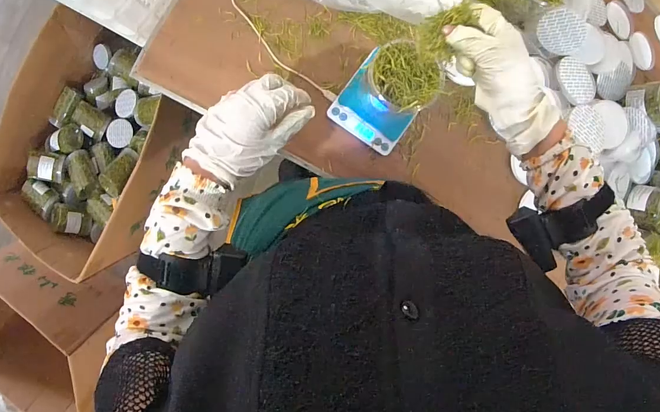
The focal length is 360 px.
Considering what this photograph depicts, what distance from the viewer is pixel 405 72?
36.8 cm

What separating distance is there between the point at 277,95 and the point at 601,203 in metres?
0.334

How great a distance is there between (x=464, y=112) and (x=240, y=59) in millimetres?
344

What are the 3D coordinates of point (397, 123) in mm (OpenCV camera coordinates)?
(93, -117, 497)

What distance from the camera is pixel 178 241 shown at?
0.307 meters

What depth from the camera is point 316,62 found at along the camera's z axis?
49.2cm

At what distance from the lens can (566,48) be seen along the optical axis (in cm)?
45.9

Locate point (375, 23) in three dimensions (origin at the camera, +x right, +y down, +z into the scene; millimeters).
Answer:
(60, -268, 483)

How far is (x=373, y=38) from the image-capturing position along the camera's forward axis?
0.488 meters

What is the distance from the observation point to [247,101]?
0.323m

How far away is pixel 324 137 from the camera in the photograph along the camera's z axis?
51.2 centimetres

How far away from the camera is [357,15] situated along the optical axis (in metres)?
0.480

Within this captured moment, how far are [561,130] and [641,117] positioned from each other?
14.78 inches

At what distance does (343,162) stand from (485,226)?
0.248 m

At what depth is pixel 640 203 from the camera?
0.475m

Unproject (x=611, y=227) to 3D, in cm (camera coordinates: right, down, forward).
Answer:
(26.0, 2.2, 26.4)
